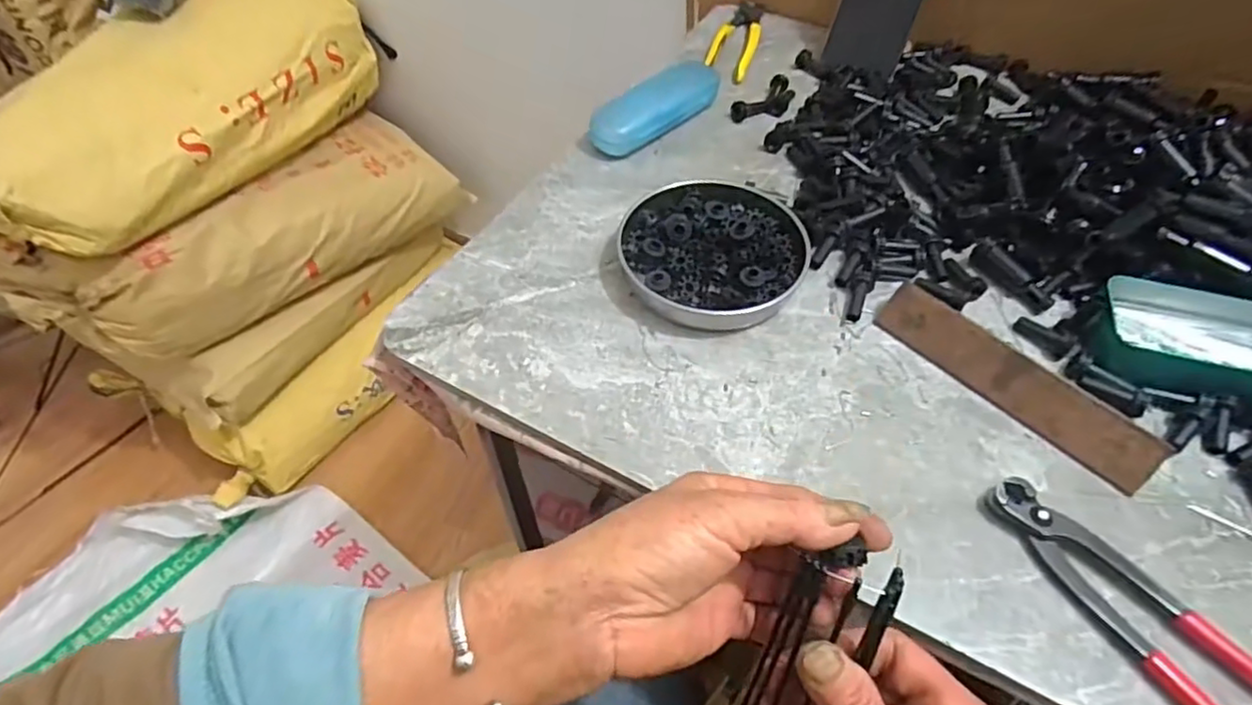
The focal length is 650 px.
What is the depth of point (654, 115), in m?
0.583
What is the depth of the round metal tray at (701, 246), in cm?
49.0
